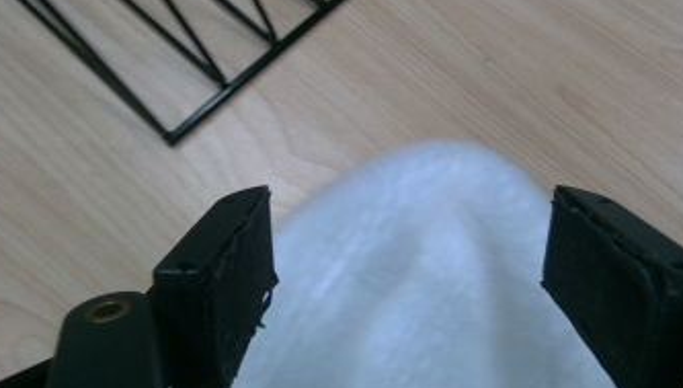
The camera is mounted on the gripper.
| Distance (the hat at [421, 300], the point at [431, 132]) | 73mm |
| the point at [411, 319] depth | 171mm |
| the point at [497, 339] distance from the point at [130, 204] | 154mm |
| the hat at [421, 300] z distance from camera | 173mm |
